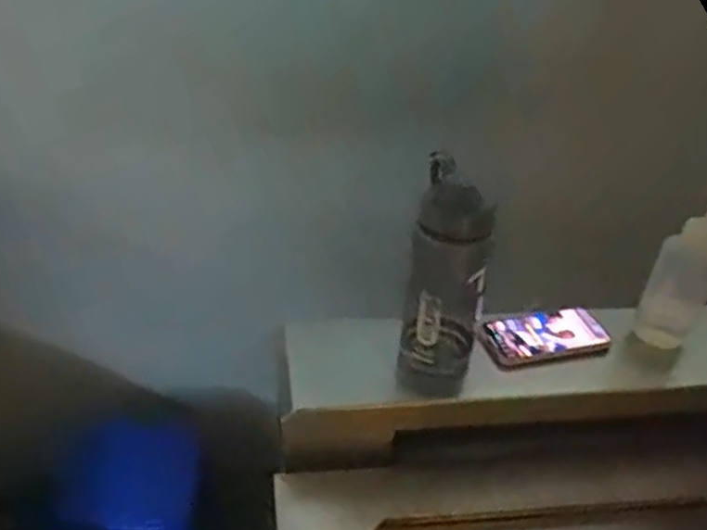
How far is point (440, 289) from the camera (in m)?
0.76
